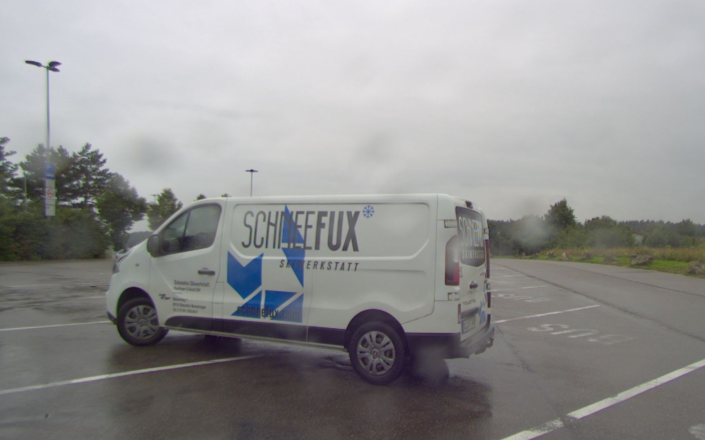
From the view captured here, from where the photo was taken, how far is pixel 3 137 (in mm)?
57218

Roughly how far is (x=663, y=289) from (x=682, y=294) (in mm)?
1034

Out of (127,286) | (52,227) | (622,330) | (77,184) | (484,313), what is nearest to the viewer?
(484,313)

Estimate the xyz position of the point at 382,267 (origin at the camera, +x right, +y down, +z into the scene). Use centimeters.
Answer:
(31, 48, 499)

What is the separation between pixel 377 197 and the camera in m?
5.19

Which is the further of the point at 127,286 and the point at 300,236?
the point at 127,286

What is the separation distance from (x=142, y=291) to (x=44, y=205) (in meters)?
25.5

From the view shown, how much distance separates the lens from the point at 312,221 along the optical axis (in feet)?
18.0

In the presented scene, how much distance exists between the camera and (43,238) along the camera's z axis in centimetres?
2712

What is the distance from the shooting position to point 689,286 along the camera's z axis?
14.3 m

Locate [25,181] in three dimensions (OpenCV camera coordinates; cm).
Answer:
(-3319, -367, 5229)

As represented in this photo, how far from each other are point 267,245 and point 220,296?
912mm

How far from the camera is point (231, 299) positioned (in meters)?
5.91

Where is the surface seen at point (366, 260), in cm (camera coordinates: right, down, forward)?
(15, 41, 510)

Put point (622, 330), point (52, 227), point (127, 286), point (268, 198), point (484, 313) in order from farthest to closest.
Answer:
point (52, 227)
point (622, 330)
point (127, 286)
point (268, 198)
point (484, 313)

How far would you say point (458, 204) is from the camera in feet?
15.4

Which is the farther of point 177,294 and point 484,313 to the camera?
point 177,294

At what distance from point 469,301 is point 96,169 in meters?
60.2

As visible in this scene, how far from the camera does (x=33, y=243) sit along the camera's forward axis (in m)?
26.5

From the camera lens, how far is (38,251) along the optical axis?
89.0ft

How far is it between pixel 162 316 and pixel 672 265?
899 inches

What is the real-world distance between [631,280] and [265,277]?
15.2 metres

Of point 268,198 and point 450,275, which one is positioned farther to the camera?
point 268,198
